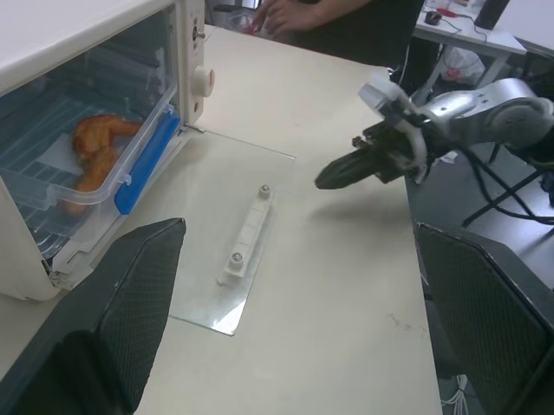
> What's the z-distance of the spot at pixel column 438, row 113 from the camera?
Roughly 13.8 inches
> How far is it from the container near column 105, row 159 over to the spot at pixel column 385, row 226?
Roughly 11.8 inches
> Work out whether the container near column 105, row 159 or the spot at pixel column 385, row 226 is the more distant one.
The spot at pixel column 385, row 226
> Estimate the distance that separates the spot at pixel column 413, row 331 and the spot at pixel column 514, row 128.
Roughly 9.0 inches
